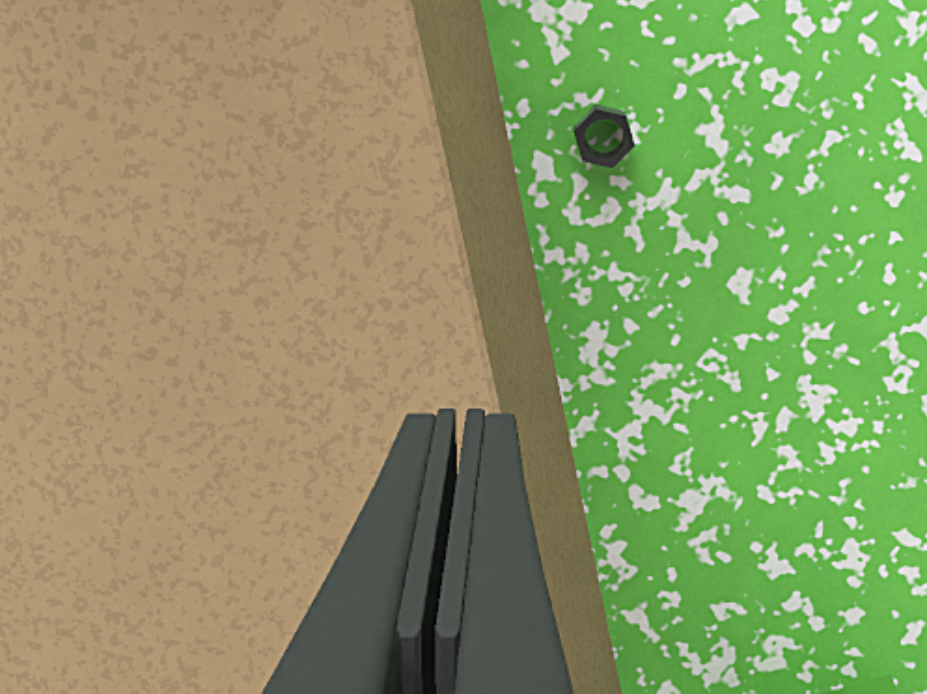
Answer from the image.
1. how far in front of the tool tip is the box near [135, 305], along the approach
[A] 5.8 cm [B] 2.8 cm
B
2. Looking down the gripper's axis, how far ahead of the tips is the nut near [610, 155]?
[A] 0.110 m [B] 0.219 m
A
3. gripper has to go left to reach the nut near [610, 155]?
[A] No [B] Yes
A
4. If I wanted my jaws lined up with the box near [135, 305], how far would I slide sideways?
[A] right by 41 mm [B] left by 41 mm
B
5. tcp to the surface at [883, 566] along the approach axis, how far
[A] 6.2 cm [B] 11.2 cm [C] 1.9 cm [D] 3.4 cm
B
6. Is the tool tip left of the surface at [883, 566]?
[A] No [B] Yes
B
